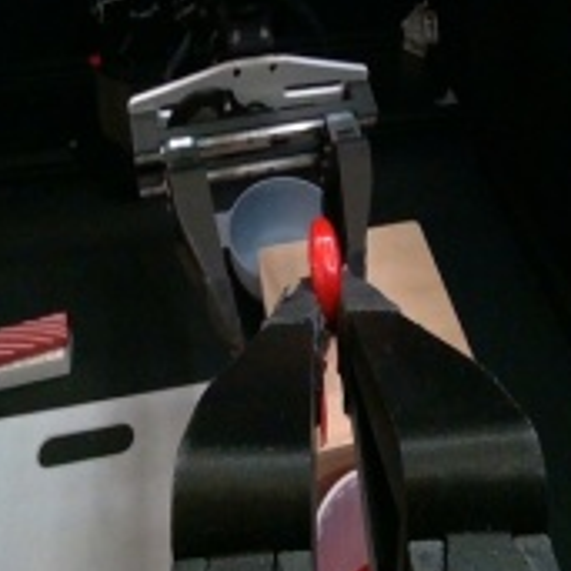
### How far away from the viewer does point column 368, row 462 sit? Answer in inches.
approximately 4.5 inches

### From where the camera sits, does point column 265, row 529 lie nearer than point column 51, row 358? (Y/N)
Y

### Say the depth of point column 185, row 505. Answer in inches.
approximately 2.9 inches

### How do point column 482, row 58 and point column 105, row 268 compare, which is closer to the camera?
point column 105, row 268

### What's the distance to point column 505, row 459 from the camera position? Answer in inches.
approximately 2.8 inches

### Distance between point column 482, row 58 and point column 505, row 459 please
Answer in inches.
approximately 28.0 inches

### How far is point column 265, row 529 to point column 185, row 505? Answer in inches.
approximately 0.4 inches

